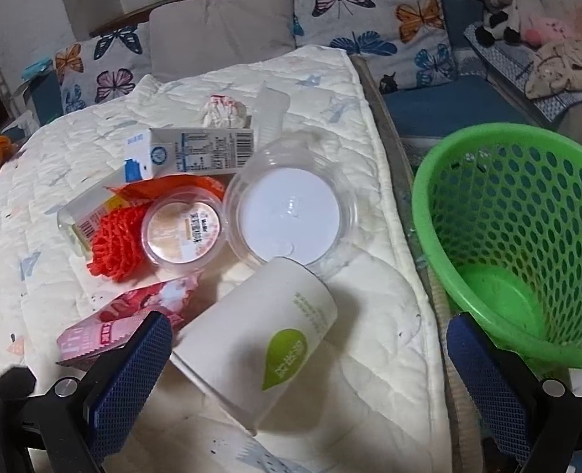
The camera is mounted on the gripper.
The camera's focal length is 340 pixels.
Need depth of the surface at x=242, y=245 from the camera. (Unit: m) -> around 0.258 m
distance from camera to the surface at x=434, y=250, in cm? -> around 22.8 cm
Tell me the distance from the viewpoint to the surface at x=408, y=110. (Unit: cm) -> around 97.9 cm
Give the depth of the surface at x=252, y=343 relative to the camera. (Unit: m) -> around 0.152 m
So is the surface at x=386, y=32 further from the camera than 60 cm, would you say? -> yes
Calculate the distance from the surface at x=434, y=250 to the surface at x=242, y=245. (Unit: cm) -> around 14.2 cm
